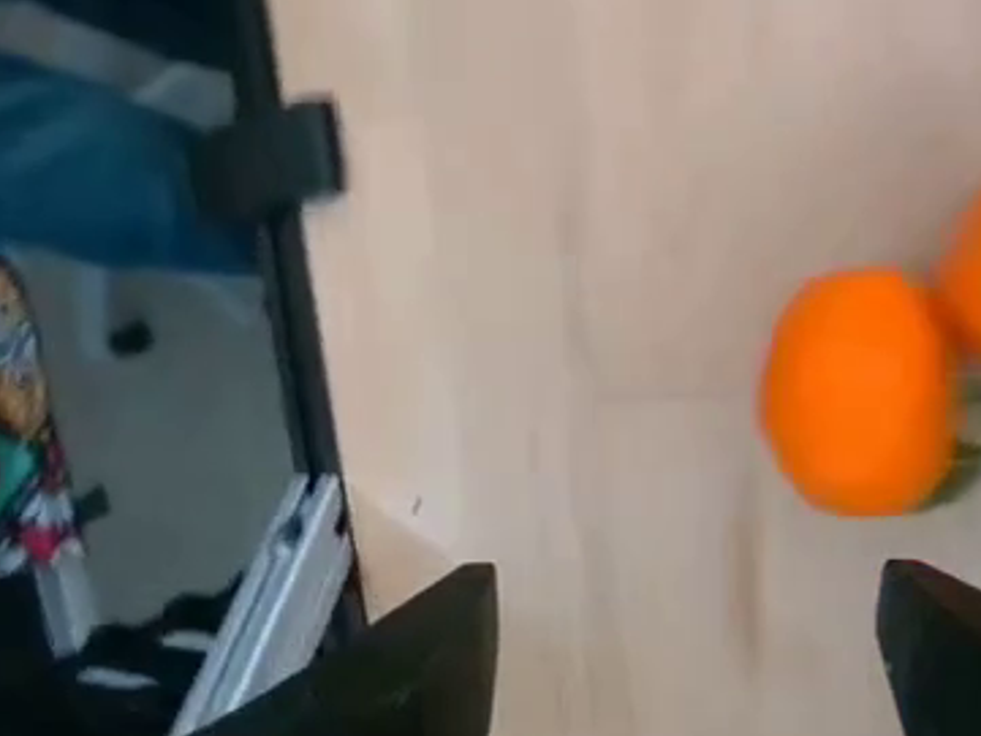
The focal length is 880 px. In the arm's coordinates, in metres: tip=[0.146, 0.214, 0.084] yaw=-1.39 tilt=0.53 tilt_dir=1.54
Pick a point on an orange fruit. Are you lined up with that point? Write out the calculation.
Orange fruit: pixel (860, 368)
Going straight down, the gripper lands at: (807, 489)
Offset right in the image ≈ 0.007 m
Offset up in the image ≈ 0.022 m
Image right, in the arm's axes = (cos(yaw), sin(yaw)) = (cos(-1.39), sin(-1.39)) = (0.180, -0.984)
Image up, in the arm's axes = (-sin(yaw), cos(yaw)) = (0.984, 0.180)
Move = offset right · image right + offset up · image up = 0.007 · (0.180, -0.984) + 0.022 · (0.984, 0.180) = (0.023, -0.003) m
Goal = tip + move = (0.146, 0.214) + (0.023, -0.003) = (0.169, 0.211) m
Length of the move = √(0.023² + (-0.003)²) = 0.023 m
Lined up (within 0.02 m)? 0.023 ≥ 0.02, so no
